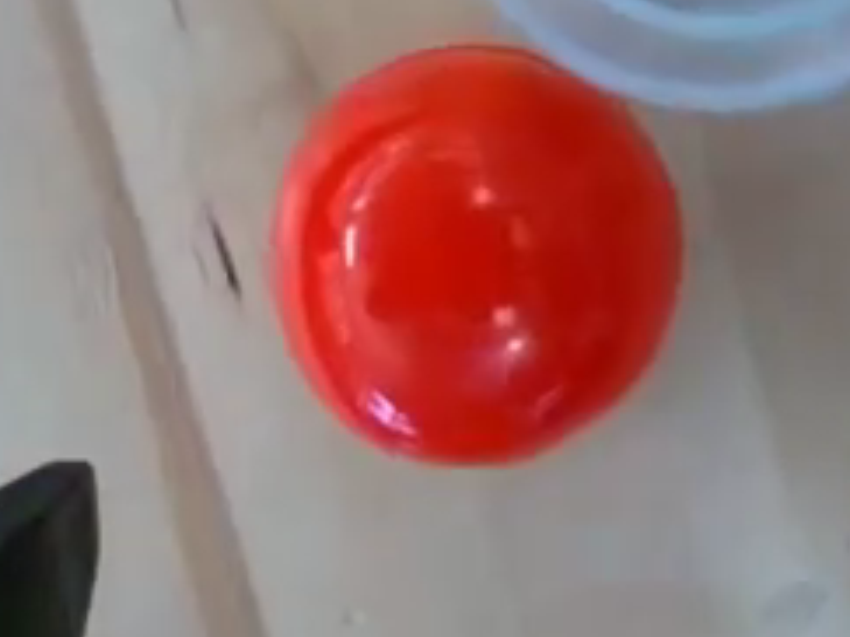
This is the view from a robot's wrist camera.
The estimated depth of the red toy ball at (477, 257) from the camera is 0.134 m.
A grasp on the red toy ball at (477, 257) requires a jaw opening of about 0.053 m.
